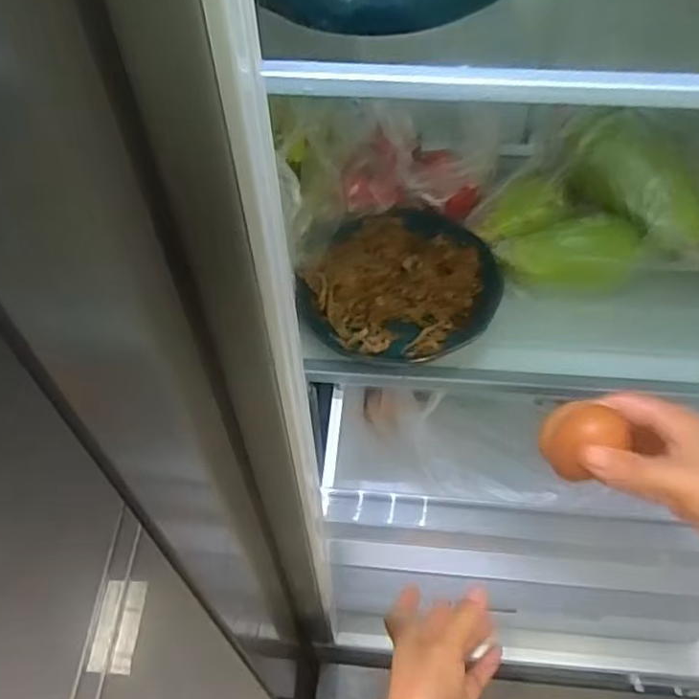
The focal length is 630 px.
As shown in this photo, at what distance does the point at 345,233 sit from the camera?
0.56 m

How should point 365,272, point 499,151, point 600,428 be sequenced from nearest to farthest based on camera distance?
point 600,428
point 365,272
point 499,151

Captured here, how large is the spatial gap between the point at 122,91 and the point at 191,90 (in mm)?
16

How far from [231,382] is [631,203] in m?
0.38

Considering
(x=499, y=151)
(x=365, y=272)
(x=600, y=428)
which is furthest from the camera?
(x=499, y=151)

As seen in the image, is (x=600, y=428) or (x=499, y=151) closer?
(x=600, y=428)

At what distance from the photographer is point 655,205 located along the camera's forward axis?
18.82 inches

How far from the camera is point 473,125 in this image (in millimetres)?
572

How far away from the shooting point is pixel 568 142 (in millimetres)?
515

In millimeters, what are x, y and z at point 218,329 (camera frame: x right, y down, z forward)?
(-46, -6, 226)

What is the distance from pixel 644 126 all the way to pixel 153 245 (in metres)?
0.43

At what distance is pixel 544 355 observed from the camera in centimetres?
53.9

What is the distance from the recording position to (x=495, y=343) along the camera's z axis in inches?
21.17

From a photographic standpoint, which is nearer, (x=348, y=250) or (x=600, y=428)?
(x=600, y=428)

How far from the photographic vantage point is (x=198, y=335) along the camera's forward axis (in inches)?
8.96

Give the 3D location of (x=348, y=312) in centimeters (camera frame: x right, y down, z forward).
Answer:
(0.0, -2.7, 51.7)

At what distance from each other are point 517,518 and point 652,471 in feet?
0.71

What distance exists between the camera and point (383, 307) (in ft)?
1.71

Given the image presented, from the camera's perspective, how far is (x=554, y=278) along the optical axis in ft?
1.73

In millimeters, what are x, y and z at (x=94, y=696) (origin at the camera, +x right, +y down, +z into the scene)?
(-507, 697, 1234)

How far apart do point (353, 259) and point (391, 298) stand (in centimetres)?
4.5

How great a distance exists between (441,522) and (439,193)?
27.8 cm
